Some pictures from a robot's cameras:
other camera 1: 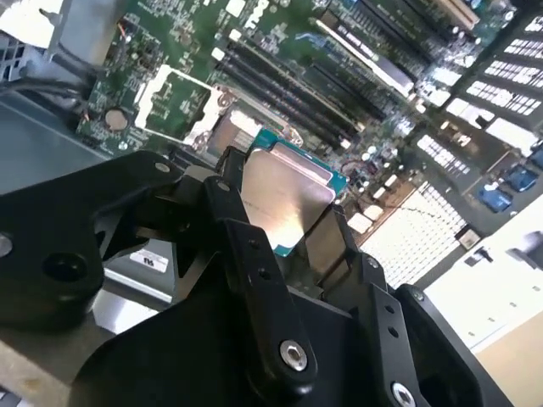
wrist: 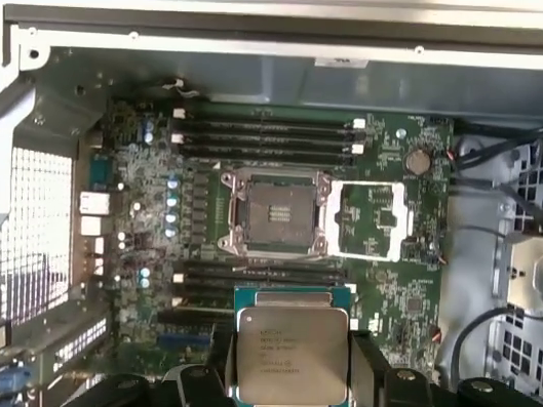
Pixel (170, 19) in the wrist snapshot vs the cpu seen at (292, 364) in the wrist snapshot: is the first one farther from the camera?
Yes.
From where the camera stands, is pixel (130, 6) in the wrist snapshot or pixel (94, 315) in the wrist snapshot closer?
Pixel (130, 6) in the wrist snapshot, I think.
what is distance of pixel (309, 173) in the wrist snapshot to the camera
Maybe 35.0 centimetres.
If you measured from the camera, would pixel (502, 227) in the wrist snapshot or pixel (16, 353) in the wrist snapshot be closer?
Looks like pixel (16, 353) in the wrist snapshot.
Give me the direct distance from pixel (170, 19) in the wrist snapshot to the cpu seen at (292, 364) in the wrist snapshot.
approx 16.8 centimetres
